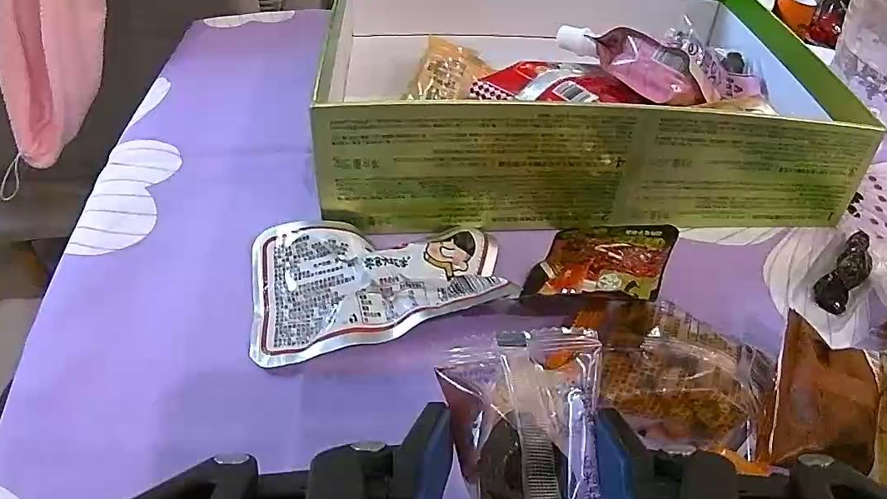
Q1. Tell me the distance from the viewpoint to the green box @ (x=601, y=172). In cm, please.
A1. 27.1 cm, roughly.

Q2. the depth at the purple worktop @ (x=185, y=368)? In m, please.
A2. The depth is 0.216 m.

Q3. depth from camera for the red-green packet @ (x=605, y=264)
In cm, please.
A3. Its depth is about 25.8 cm.

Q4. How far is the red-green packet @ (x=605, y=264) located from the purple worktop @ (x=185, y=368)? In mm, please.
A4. Around 175 mm, point to point.

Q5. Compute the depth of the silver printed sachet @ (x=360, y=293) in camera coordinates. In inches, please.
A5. I'd estimate 9.4 in.

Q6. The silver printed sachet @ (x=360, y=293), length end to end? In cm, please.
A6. close to 10.6 cm

